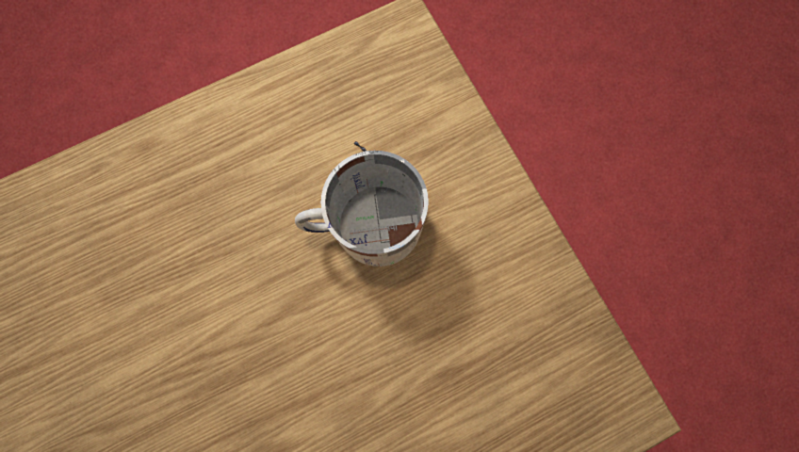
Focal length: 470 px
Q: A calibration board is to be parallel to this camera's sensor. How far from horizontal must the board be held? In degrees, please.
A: 12 degrees.
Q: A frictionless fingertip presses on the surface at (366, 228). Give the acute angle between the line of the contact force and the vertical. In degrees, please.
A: 0 degrees.
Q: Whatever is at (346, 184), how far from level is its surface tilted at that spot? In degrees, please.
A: 89 degrees.
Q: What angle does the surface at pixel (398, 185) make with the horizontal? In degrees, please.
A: 88 degrees.
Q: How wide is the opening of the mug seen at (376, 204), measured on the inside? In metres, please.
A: 0.09m.
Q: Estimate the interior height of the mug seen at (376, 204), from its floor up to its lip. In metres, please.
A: 0.09m.
